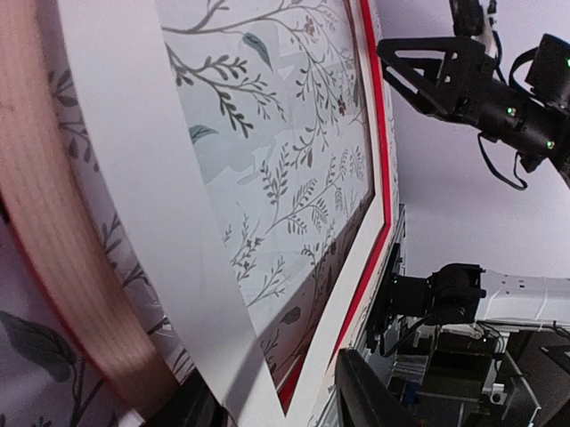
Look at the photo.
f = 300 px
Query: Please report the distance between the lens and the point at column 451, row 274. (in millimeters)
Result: 384 mm
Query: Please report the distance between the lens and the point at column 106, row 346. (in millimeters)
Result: 67 mm
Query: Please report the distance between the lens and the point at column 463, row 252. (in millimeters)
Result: 575 mm
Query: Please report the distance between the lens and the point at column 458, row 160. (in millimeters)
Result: 493 mm
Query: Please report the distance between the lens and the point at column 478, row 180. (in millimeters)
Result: 490 mm
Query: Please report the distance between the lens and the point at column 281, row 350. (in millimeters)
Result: 170 mm
